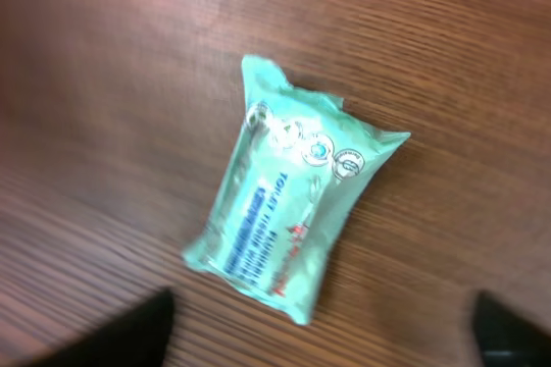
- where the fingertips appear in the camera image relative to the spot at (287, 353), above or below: above
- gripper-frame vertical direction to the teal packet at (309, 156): up
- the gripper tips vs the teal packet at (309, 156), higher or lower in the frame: lower
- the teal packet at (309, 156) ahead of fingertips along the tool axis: 0.063 m
